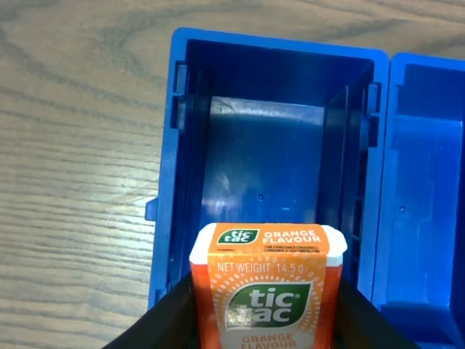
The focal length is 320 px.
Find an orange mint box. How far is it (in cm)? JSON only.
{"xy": [268, 281], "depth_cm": 7.4}
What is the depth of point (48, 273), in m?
0.21
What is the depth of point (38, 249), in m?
0.21
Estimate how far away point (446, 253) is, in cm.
22.6
